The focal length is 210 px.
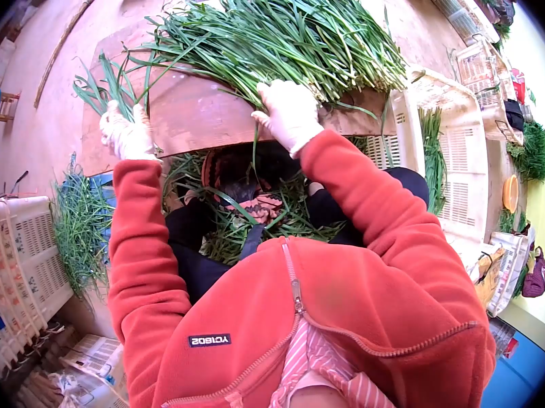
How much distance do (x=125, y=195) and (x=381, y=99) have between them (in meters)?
0.547

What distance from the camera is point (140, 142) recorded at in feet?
0.811

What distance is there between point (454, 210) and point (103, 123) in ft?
3.927

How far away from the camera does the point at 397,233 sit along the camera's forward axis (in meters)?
0.228

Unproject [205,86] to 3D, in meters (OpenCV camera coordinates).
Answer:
(-0.135, -0.241, 0.363)

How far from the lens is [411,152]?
456mm

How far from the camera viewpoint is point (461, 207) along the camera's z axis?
62.6cm

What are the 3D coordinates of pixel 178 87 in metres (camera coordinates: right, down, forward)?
(-0.196, -0.246, 0.356)

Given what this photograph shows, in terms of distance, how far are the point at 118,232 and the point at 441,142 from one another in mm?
1142

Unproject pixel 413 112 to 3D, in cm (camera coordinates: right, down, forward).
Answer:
(36.1, -23.4, 40.6)

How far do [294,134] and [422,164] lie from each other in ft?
1.227

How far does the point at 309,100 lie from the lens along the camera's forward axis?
28.8cm

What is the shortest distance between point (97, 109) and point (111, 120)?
21.5cm

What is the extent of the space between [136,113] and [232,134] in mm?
188

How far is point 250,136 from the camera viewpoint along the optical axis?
1.286 feet

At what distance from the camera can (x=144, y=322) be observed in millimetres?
178

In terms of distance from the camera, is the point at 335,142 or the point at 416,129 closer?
the point at 335,142

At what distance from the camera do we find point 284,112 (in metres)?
0.278

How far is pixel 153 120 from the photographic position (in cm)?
36.1
